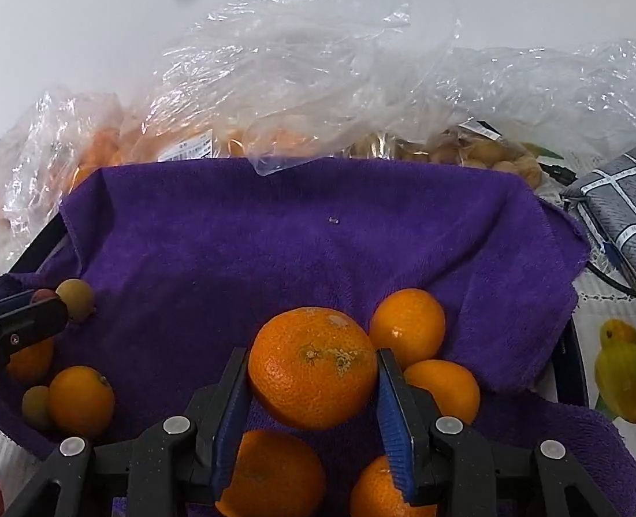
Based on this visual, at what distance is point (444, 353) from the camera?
14.6 cm

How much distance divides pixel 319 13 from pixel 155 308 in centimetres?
22.5

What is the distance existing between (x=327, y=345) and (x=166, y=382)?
0.096m

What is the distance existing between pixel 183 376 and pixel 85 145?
23.7cm

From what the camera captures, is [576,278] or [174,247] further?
[174,247]

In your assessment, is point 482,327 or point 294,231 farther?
point 294,231

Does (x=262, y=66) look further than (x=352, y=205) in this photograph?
Yes

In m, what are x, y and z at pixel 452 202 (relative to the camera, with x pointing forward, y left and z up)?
(0.193, -0.077, 0.032)

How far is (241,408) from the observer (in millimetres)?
91

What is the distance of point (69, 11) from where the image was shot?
0.242 metres

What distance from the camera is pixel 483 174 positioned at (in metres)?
0.190

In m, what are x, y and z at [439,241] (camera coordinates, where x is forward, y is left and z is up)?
(0.183, -0.065, 0.009)

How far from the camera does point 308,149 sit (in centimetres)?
21.8

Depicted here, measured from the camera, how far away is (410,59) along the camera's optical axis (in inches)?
8.21

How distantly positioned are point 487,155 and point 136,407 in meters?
0.261

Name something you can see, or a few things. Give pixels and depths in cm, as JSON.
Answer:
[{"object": "large orange", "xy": [313, 368], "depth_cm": 9.7}]

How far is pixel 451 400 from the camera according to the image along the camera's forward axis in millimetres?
108

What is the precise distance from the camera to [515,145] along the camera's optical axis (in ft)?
0.736
